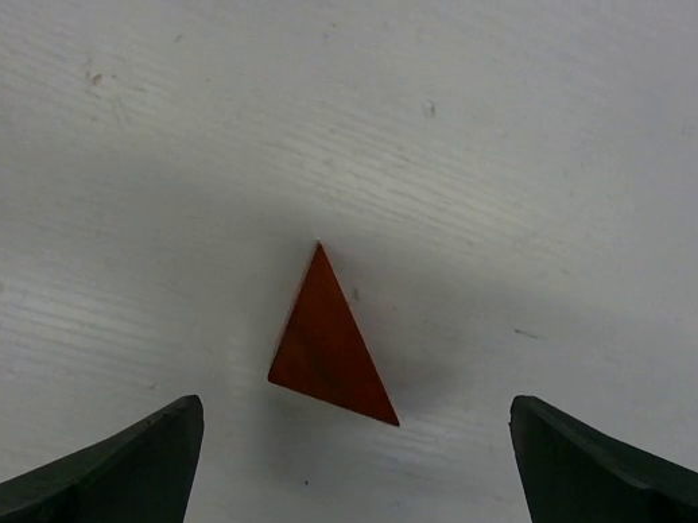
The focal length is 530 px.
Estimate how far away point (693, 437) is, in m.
0.20
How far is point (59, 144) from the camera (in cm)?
14.8
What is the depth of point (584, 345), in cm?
18.9
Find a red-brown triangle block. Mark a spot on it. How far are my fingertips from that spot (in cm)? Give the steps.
Where the fingertips would meet: at (360, 395), depth ≈ 14.9 cm
Red-brown triangle block: at (328, 344), depth ≈ 15.0 cm
Ahead = object depth - fingertip depth = 15.0 - 14.9 = 0.1 cm
Right of the fingertips ≈ -0.9 cm
Down from the fingertips ≈ -1.4 cm
Straight-line distance = sqrt(ahead^2 + right^2 + down^2) = sqrt(0.1^2 + (-0.9)^2 + (-1.4)^2) = 1.7 cm
